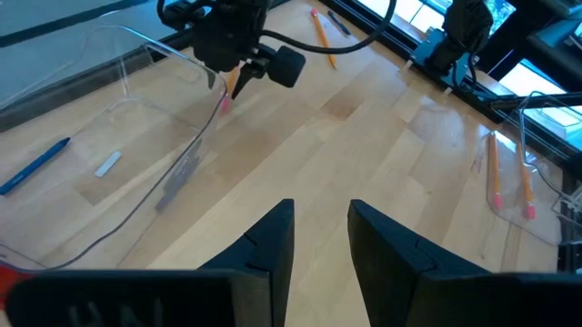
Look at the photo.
**how far away is pixel (x=220, y=256) from the camera in this shot
In cm, please.**
around 6.7 cm

**Need to know if pixel (x=34, y=205) is further from the camera than pixel (x=256, y=251).**
yes

**Is pixel (x=532, y=123) in front of pixel (x=3, y=176), as seen from the camera?**
no

**Which of these two is further from the camera: pixel (x=322, y=265), pixel (x=388, y=232)?**
pixel (x=322, y=265)

**What is the Euclidean distance between pixel (x=322, y=265) and pixel (x=3, y=176)? In cm, please.**
around 37.4 cm

